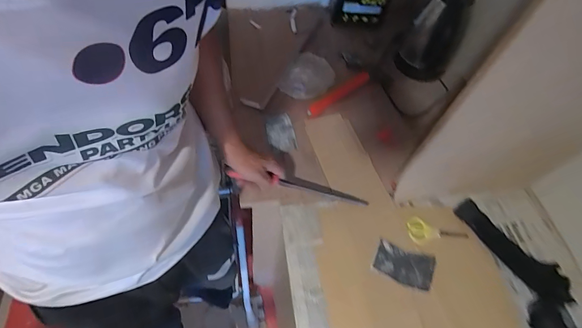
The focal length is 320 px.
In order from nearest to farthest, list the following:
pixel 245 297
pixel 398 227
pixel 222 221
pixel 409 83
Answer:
pixel 222 221, pixel 398 227, pixel 409 83, pixel 245 297

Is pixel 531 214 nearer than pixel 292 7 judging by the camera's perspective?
Yes

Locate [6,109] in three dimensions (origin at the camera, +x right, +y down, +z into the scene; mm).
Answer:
(-173, -33, 184)

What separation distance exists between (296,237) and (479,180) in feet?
1.50

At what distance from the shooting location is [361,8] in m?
0.95

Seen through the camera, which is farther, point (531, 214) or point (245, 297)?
point (245, 297)

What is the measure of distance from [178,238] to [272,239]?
1.579 feet

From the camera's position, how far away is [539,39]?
49.6 cm

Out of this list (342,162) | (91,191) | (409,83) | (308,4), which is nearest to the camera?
(91,191)

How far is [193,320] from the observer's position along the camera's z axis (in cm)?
133.8

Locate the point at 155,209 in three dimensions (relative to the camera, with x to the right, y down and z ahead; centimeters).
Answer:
(-16.4, 5.4, 38.2)

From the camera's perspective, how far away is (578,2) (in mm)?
421

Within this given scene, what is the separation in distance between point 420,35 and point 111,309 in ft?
3.12

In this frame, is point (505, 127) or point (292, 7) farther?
point (292, 7)

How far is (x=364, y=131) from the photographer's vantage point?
0.81 m

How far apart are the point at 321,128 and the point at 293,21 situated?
419 millimetres

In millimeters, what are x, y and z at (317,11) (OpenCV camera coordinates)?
(84, -492, 1033)

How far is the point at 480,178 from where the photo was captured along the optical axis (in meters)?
0.79

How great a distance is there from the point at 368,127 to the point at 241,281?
749mm

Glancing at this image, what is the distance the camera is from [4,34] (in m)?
0.15

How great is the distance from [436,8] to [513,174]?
1.460 feet

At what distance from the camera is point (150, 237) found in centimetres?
39.7

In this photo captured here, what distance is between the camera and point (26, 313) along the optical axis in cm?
131.9
